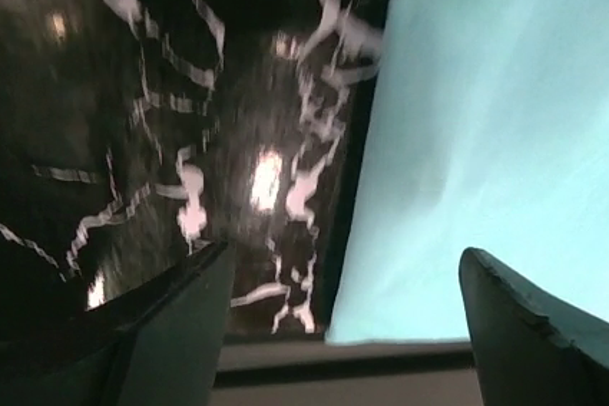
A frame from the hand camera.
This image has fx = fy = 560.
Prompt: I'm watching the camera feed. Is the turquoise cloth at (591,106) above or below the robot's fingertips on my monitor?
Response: Above.

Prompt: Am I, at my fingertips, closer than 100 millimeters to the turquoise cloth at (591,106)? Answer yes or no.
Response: Yes.

